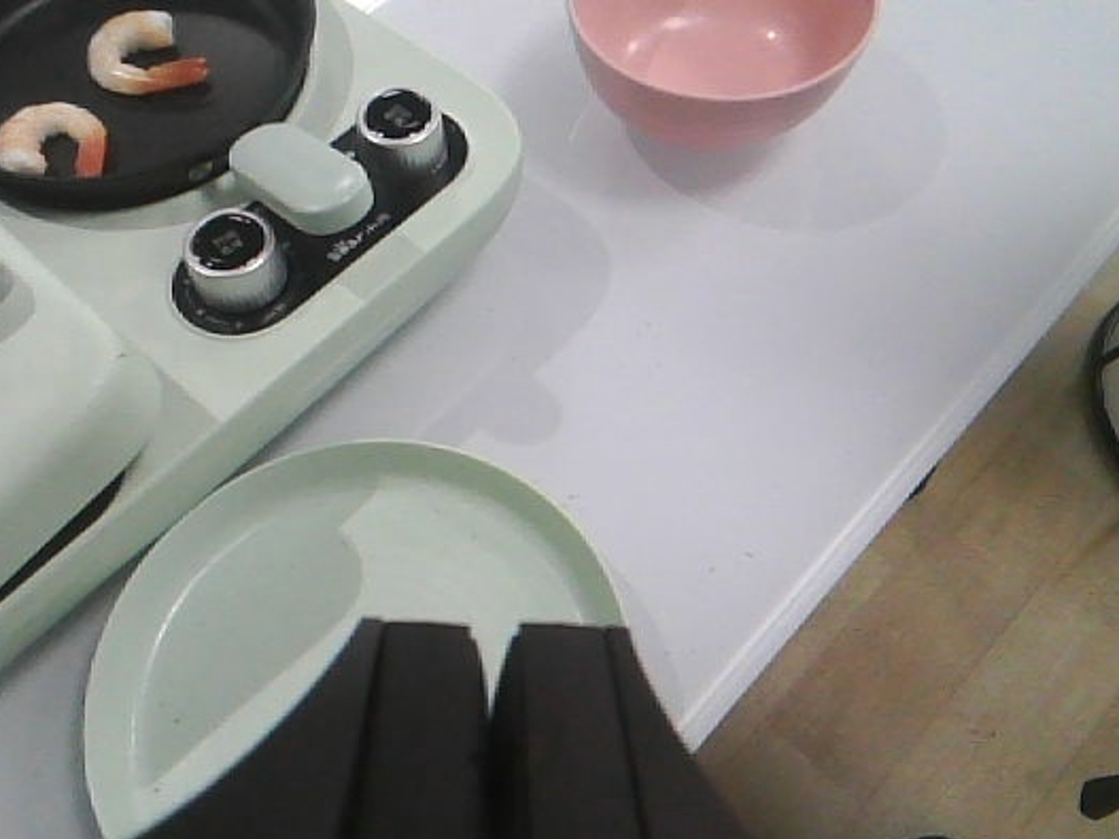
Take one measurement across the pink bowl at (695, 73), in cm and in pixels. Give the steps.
Actual span ≈ 10.6 cm
Edge pixels: (587, 74), (846, 74)
Span in the image = 846 − 587 = 259 px
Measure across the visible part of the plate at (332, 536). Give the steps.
Actual span ≈ 17.3 cm
Edge pixels: (85, 698), (549, 504)
Span in the image = √((549 − 85)² + (698 − 504)²) = 503 px
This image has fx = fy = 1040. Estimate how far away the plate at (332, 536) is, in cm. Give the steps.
Distance from the camera = focal length × actual span / span in the image = 1040 × 17.3 / 503 = 35.8 cm
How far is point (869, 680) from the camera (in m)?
1.20
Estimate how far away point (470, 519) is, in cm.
39.4
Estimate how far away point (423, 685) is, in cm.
10.2
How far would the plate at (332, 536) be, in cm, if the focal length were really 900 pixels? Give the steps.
Distance from the camera = focal length × actual span / span in the image = 900 × 17.3 / 503 = 31.0 cm
